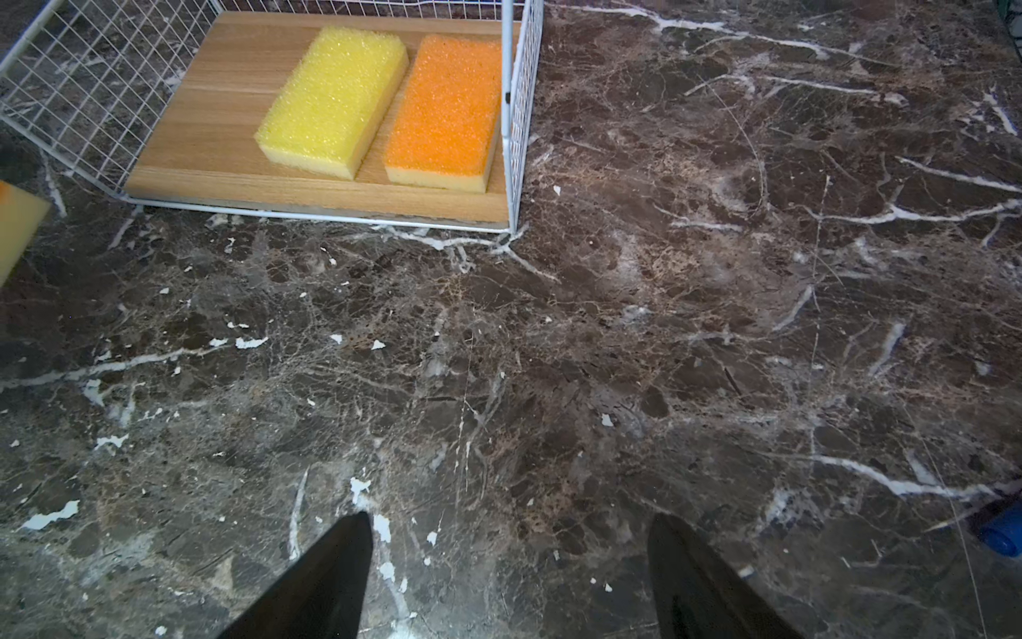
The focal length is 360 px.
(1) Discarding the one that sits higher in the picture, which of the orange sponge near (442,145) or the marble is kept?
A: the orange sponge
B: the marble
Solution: B
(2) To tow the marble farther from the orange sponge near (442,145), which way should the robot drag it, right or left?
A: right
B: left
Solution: A
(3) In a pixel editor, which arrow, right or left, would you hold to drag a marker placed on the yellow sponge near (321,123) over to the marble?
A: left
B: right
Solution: B
